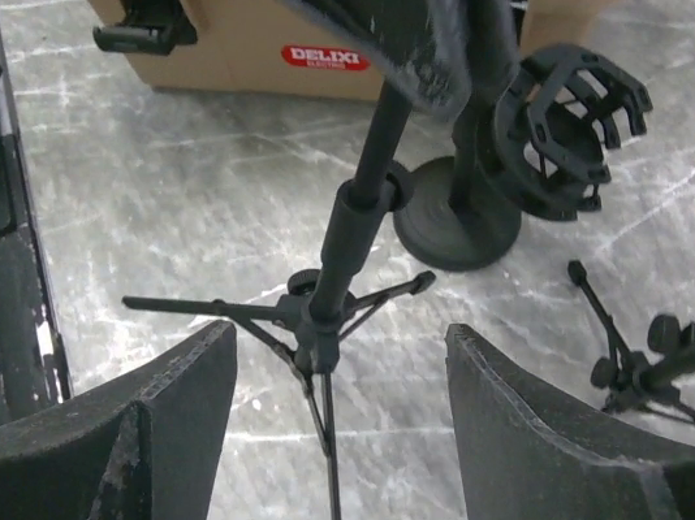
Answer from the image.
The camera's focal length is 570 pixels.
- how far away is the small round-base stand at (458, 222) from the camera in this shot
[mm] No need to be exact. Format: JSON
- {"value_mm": 476}
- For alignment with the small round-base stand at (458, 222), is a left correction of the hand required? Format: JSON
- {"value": false}
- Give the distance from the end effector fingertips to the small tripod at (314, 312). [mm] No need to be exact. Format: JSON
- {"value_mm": 109}
